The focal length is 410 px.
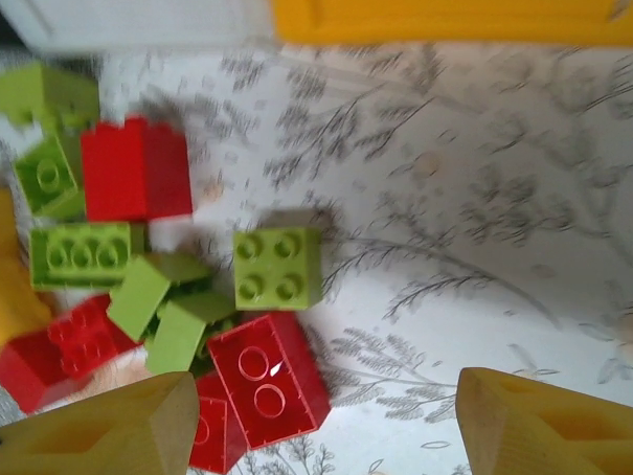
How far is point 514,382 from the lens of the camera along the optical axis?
81 millimetres

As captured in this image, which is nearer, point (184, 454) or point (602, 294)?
point (184, 454)

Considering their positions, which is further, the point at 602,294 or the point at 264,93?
the point at 264,93

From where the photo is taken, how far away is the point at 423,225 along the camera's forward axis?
162 mm

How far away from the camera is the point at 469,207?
0.16 m

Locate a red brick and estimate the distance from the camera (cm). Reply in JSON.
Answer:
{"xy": [267, 385], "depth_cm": 16.2}

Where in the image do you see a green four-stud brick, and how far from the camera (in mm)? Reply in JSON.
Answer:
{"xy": [277, 267], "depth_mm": 160}

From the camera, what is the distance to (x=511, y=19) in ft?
0.39

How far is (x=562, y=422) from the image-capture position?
0.232ft

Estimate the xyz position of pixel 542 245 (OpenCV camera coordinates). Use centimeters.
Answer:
(8.4, 0.3, 14.9)

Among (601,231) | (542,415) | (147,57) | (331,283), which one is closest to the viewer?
(542,415)

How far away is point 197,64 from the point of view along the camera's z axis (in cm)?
19.2

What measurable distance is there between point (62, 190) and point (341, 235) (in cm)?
13.6

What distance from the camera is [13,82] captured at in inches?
7.30

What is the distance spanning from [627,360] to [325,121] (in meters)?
0.14

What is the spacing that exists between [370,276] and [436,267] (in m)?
0.03

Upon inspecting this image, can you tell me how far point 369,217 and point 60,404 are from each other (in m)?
0.19

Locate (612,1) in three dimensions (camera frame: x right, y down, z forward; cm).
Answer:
(8.1, -6.5, 10.9)

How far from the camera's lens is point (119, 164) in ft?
0.55
